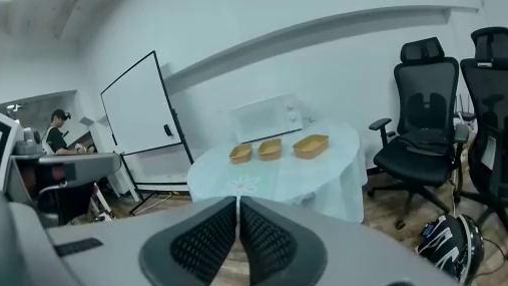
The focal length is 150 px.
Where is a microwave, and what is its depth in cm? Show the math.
Pixel: (266, 118)
Edges: (232, 127), (300, 109)
Size in the image = √((300 − 232)² + (127 − 109)²) = 70 px
Physical size ≈ 46.1 cm
Depth = focal length × physical size / size in the image = 150 × 46.1 / 70 = 98.8 cm
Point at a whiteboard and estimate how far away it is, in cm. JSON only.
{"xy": [137, 107], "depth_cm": 141.3}
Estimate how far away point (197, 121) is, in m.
1.594
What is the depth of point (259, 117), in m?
0.978
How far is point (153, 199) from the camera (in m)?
2.012
